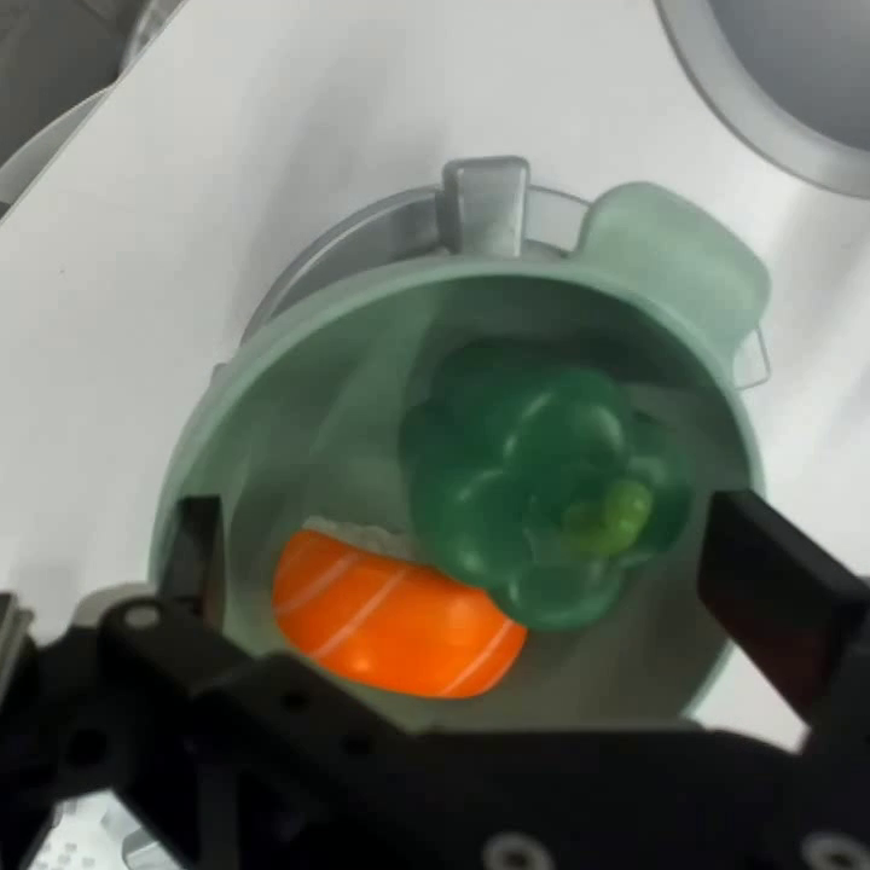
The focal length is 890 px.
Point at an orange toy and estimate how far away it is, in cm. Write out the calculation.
Pixel: (409, 632)
Edges: (374, 686), (413, 563)
Apparent span = √((413 - 374)² + (686 - 563)²) = 129 px
Real span ≈ 2.5 cm
Depth = focal length · real span / apparent span = 890 · 2.5 / 129 = 17.2 cm
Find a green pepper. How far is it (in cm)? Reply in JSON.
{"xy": [547, 485], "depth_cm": 15.3}
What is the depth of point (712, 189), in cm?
22.2
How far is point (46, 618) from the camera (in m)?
0.240
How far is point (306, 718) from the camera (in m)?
0.088
